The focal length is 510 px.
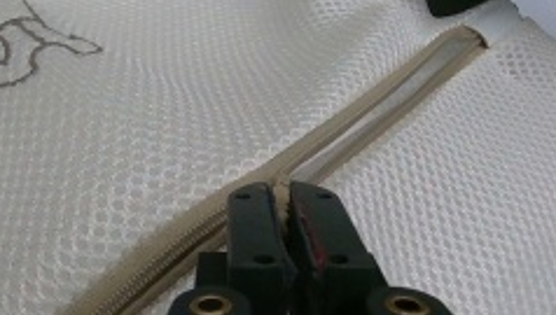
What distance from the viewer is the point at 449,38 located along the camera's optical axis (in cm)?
25.0

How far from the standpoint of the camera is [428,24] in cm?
25.5

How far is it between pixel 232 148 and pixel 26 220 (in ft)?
0.216

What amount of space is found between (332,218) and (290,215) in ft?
0.038

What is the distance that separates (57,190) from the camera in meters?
0.139

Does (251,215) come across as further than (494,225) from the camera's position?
No

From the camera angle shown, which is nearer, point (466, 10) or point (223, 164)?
point (223, 164)

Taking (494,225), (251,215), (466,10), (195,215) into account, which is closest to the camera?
(251,215)

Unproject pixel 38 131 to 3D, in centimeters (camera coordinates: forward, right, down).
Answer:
(16.4, -8.1, -0.9)

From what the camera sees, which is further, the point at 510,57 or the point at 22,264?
the point at 510,57

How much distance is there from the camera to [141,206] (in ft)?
0.426

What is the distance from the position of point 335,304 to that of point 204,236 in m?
0.061

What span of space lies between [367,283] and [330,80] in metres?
0.136

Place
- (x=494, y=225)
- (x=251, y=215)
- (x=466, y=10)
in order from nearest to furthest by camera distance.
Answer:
1. (x=251, y=215)
2. (x=494, y=225)
3. (x=466, y=10)

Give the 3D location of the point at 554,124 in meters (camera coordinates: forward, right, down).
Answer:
(0.235, 0.120, -0.014)

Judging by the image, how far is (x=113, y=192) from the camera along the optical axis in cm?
13.6

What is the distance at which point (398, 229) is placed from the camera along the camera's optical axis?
173mm

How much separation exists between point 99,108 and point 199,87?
4.0 centimetres

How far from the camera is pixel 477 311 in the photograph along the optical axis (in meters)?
0.167

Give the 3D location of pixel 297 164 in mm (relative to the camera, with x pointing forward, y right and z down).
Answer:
(168, 6, 3)

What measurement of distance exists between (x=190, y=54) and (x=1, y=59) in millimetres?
75

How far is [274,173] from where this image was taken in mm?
160

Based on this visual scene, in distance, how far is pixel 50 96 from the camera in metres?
0.178
